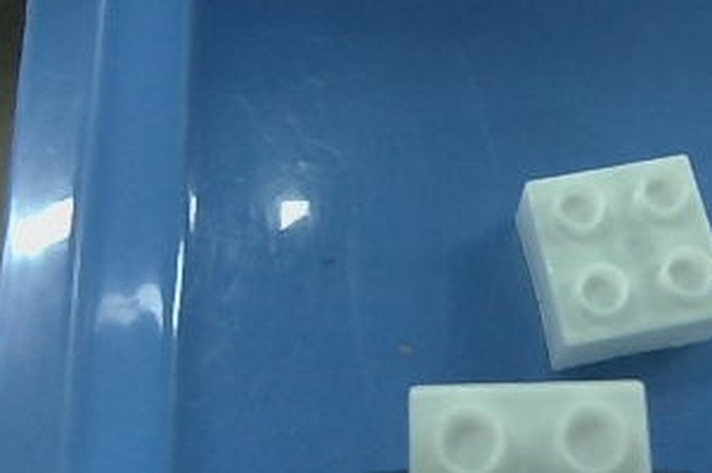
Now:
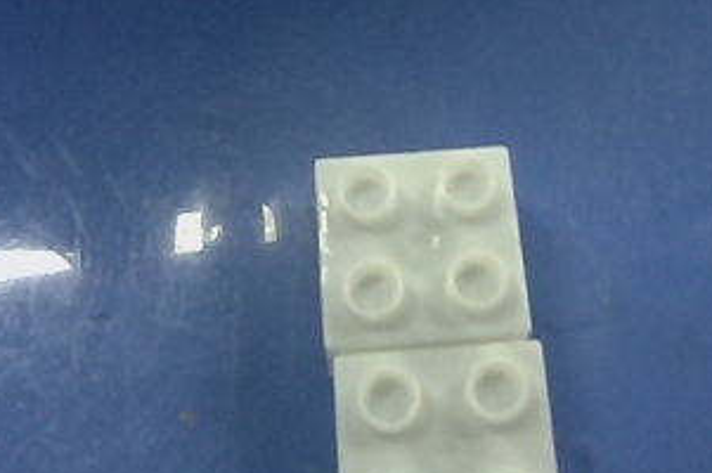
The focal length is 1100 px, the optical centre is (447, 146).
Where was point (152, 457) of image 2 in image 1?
[379, 382]
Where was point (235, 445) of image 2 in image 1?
[448, 375]
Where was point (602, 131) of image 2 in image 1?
out of view
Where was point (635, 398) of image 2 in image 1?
out of view
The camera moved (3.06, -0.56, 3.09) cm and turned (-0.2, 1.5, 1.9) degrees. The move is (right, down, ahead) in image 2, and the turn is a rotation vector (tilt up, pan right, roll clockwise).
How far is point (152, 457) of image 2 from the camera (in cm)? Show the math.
In image 1: (379, 382)
Lens distortion: small
Corrected for the turn = (379, 382) rotated by (0.2, -1.5, -1.9) degrees = (358, 381)
Disparity in x = 358 - 152 = 206 px
Pixels from centre = 358 - 447 = -89 px
Depth = (focal length × move right - pixels from centre × move ahead) / disparity = (1100 × 3.06 - (-89) × 3.09) / 206 = (3366 - (-275.01)) / 206 = 3641.01 / 206 = 17.7 cm
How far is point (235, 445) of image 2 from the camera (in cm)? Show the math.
In image 1: (448, 375)
Lens distortion: small
Corrected for the turn = (448, 375) rotated by (0.2, -1.5, -1.9) degrees = (427, 371)
Disparity in x = 427 - 235 = 192 px
Pixels from centre = 427 - 447 = -20 px
Depth = (focal length × move right - pixels from centre × move ahead) / disparity = (1100 × 3.06 - (-20) × 3.09) / 192 = (3366 - (-61.8)) / 192 = 3427.8 / 192 = 17.9 cm
